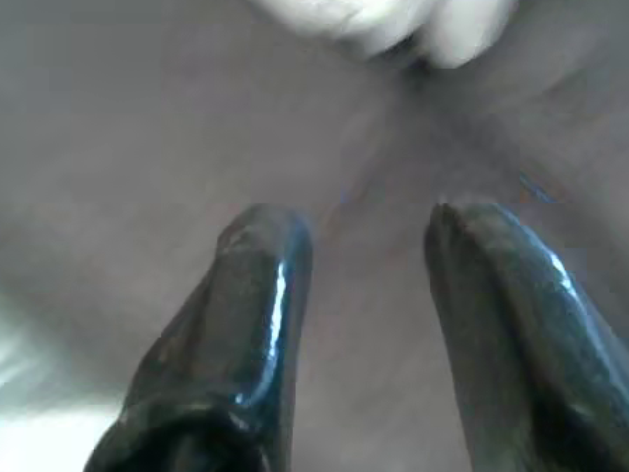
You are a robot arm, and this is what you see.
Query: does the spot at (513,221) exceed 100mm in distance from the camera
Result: No.
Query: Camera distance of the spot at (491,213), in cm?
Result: 8.4cm.
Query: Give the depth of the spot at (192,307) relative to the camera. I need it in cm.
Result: 6.7cm.
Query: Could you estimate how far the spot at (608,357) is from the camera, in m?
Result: 0.060m.
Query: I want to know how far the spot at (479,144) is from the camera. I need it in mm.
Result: 811mm.
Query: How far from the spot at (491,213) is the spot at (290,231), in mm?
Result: 30mm.
